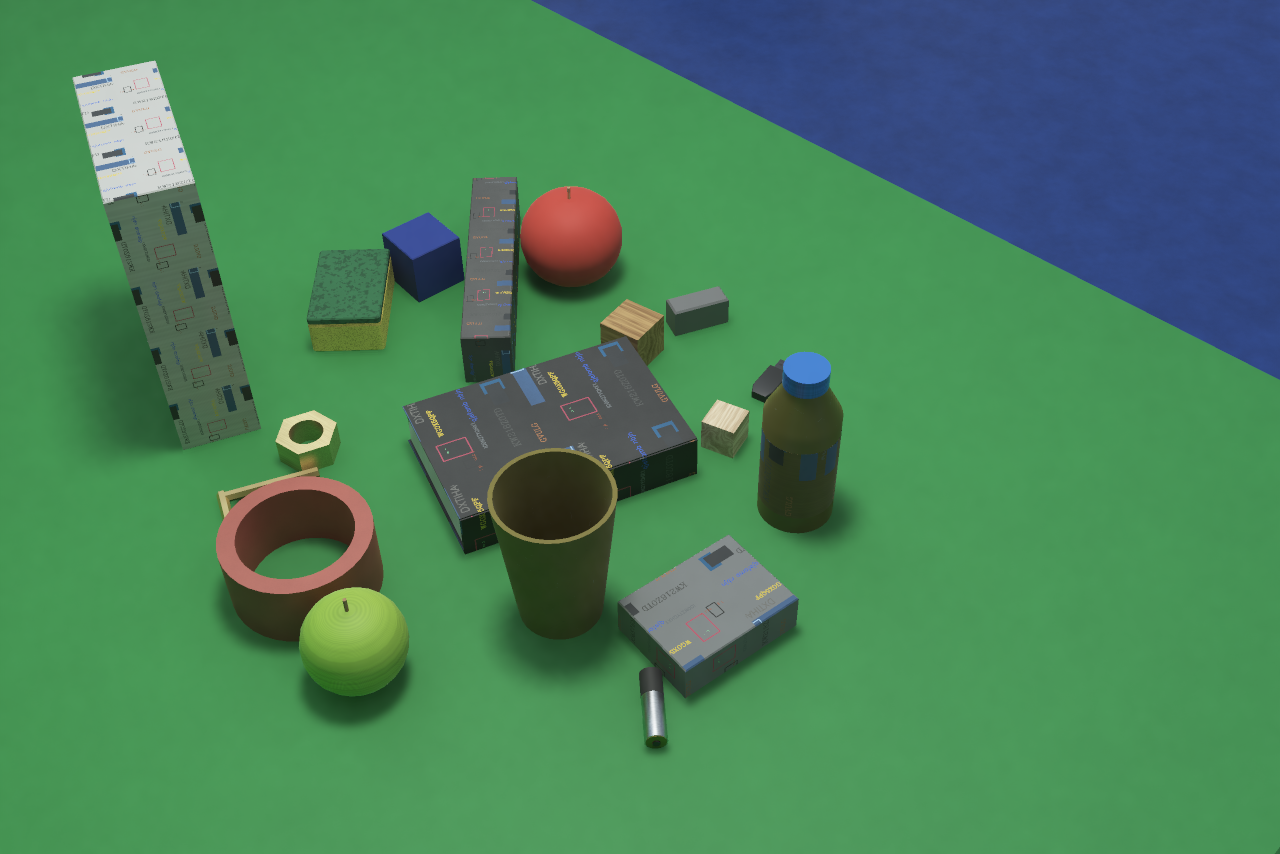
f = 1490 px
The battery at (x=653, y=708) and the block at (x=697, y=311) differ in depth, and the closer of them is the battery.
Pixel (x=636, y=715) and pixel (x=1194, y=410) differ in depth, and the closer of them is pixel (x=636, y=715).
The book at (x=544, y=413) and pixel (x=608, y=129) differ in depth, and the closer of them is the book at (x=544, y=413).
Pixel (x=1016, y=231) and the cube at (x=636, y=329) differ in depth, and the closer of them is the cube at (x=636, y=329).
